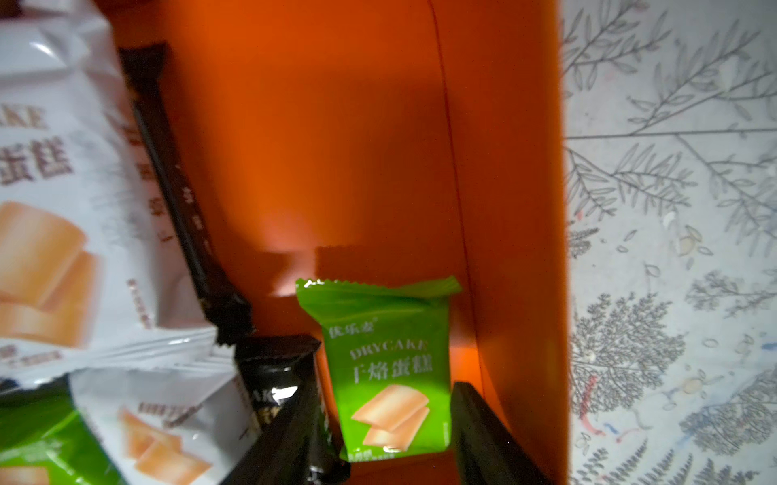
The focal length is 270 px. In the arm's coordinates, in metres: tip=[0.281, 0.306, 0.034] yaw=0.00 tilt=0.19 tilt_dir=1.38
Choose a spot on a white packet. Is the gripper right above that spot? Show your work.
White packet: pixel (98, 297)
Where the gripper would land: (386, 391)
Error right in the image ≈ -0.070 m
Error up in the image ≈ 0.044 m
Image right, in the arm's axes = (cos(yaw), sin(yaw)) = (cos(0.00), sin(0.00)) = (1.000, 0.000)
Image up, in the arm's axes = (-sin(yaw), cos(yaw)) = (0.000, 1.000)
Move = error right * image right + error up * image up = -0.070 * (1.000, 0.000) + 0.044 * (0.000, 1.000) = (-0.070, 0.044) m
Goal = tip + move = (0.281, 0.306) + (-0.070, 0.044) = (0.211, 0.350) m
Distance to move = sqrt((-0.070)^2 + 0.044^2) = 0.083 m
Lined up (within 0.02 m)? 0.083 >= 0.02, so no
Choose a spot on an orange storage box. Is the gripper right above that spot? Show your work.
Orange storage box: pixel (365, 123)
Where the gripper would land: (386, 391)
Error right in the image ≈ -0.007 m
Error up in the image ≈ 0.085 m
Image right, in the arm's axes = (cos(yaw), sin(yaw)) = (cos(0.00), sin(0.00)) = (1.000, 0.000)
Image up, in the arm's axes = (-sin(yaw), cos(yaw)) = (0.000, 1.000)
Move = error right * image right + error up * image up = -0.007 * (1.000, 0.000) + 0.085 * (0.000, 1.000) = (-0.007, 0.085) m
Goal = tip + move = (0.281, 0.306) + (-0.007, 0.085) = (0.274, 0.391) m
Distance to move = sqrt((-0.007)^2 + 0.085^2) = 0.085 m
Lined up (within 0.02 m)? 0.085 >= 0.02, so no
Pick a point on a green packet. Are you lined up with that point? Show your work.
Green packet: pixel (384, 327)
Where the gripper would land: (386, 391)
Error right in the image ≈ 0.000 m
Error up in the image ≈ 0.025 m
Image right, in the arm's axes = (cos(yaw), sin(yaw)) = (cos(0.00), sin(0.00)) = (1.000, 0.000)
Image up, in the arm's axes = (-sin(yaw), cos(yaw)) = (0.000, 1.000)
Move = error right * image right + error up * image up = 0.000 * (1.000, 0.000) + 0.025 * (0.000, 1.000) = (0.000, 0.025) m
Goal = tip + move = (0.281, 0.306) + (0.000, 0.025) = (0.281, 0.331) m
Distance to move = sqrt(0.000^2 + 0.025^2) = 0.025 m
Lined up (within 0.02 m)? 0.025 >= 0.02, so no
